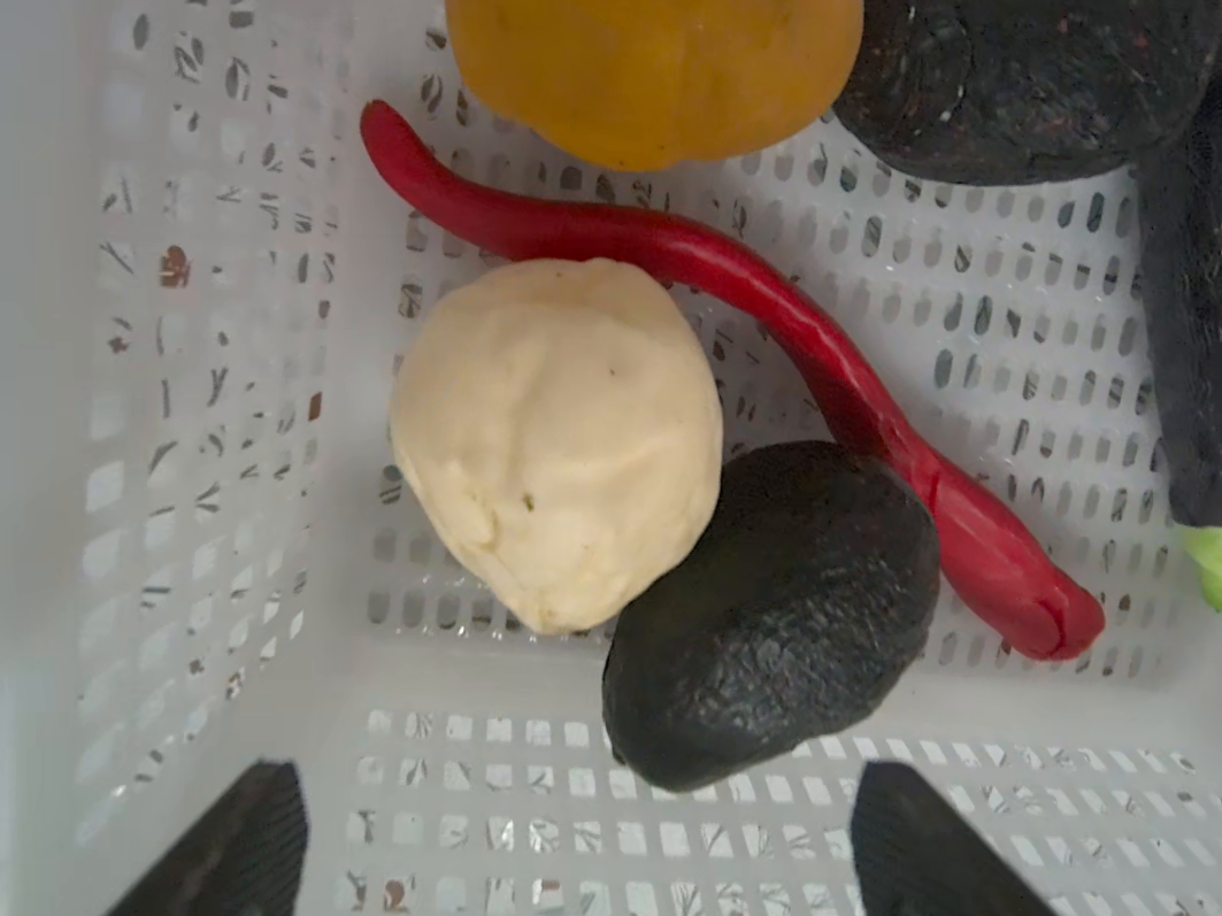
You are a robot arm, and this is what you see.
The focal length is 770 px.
In image terms, the vertical direction the red chilli must move to reach the cream ball is up.
The red chilli, when compared with the cream ball in the photo, sits on the right.
In terms of distance from the viewer, the red chilli is, compared with the cream ball, farther.
